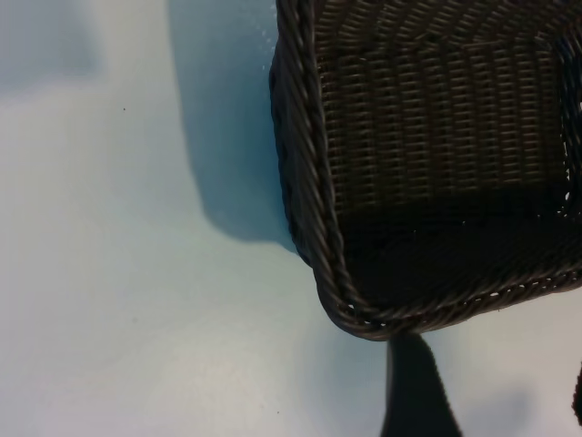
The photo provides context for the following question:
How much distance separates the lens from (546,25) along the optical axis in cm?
21.8

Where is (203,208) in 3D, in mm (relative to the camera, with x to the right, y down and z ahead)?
(-37, 1, 184)

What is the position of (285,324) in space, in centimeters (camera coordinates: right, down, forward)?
(-0.5, 5.1, 20.2)

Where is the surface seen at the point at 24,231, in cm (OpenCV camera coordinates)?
(-9.1, 0.9, 15.9)

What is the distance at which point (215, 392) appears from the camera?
7.50 inches

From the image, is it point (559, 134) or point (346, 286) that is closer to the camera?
point (346, 286)

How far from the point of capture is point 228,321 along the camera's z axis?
191mm

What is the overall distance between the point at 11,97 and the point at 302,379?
0.510 ft

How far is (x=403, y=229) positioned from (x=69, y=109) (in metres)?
0.139

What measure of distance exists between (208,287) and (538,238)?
0.468 ft

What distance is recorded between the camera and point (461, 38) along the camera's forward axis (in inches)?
8.16

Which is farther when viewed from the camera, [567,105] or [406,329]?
[567,105]

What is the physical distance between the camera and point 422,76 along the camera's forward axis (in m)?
0.205

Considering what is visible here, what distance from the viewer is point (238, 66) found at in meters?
0.187

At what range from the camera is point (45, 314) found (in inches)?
6.41

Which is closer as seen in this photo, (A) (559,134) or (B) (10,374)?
(B) (10,374)

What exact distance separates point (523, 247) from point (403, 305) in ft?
0.238

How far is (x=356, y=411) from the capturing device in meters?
0.219

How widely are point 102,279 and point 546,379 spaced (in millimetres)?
244

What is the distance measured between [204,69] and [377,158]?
3.13 inches

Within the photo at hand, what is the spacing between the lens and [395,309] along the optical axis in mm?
159
